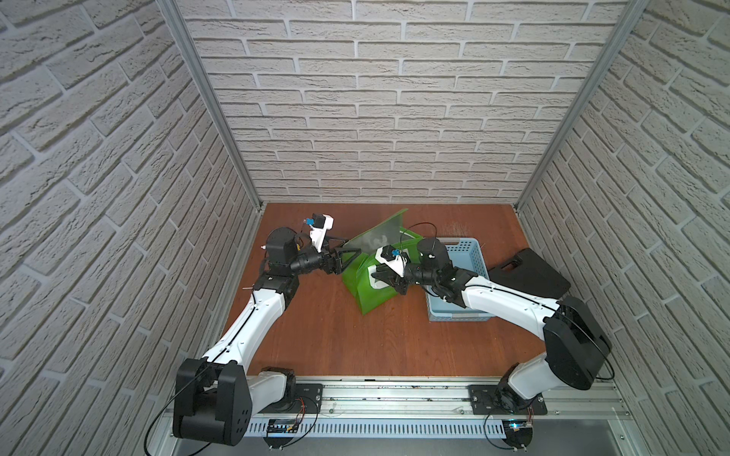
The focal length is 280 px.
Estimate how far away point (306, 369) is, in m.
0.807
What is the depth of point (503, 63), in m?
0.821
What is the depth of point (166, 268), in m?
0.721
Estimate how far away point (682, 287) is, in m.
0.602
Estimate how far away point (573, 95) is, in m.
0.888
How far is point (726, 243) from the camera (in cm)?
52.5
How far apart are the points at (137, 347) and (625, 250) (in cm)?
124.9
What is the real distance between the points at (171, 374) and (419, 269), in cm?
73.5
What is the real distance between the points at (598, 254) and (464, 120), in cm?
59.9
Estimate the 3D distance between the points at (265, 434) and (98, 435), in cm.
33.5
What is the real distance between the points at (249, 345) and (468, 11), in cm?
93.0
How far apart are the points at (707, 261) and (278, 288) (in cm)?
87.6
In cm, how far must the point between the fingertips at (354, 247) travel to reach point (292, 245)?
17.9
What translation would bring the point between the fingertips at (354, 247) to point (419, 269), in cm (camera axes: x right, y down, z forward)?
17.2, 5.6, -3.3
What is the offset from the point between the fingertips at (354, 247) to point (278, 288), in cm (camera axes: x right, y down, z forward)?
-14.9, 7.7, -16.7
